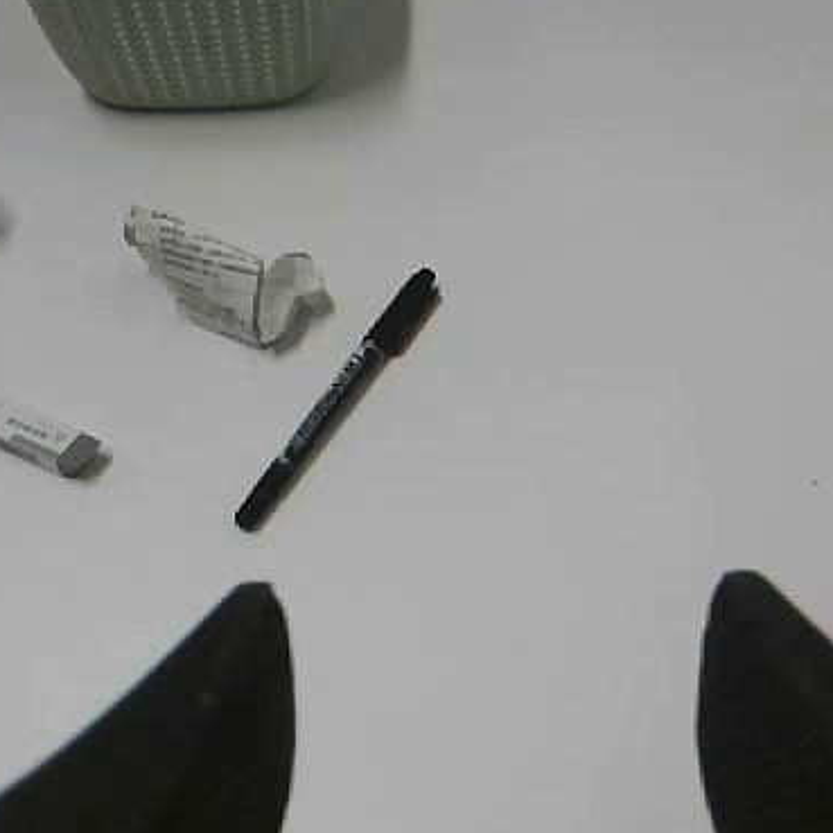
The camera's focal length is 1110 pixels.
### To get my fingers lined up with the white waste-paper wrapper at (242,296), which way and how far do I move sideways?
Left 95 millimetres.

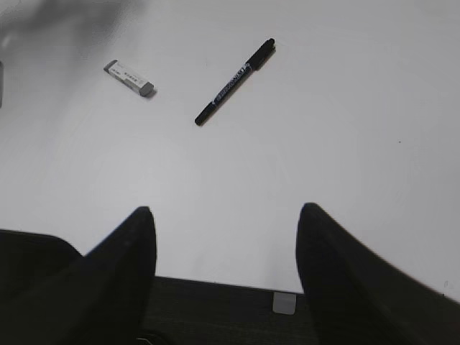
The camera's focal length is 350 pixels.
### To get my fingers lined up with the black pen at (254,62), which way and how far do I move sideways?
Right 35 millimetres.

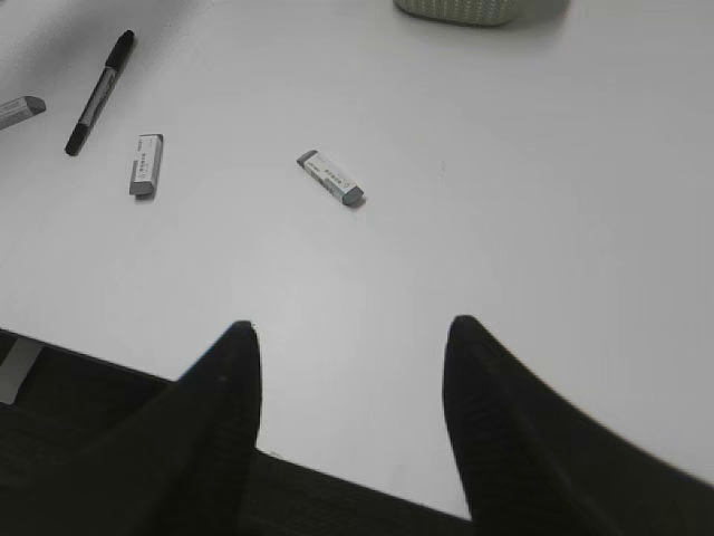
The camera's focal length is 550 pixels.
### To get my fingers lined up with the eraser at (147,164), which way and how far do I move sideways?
Left 151 millimetres.

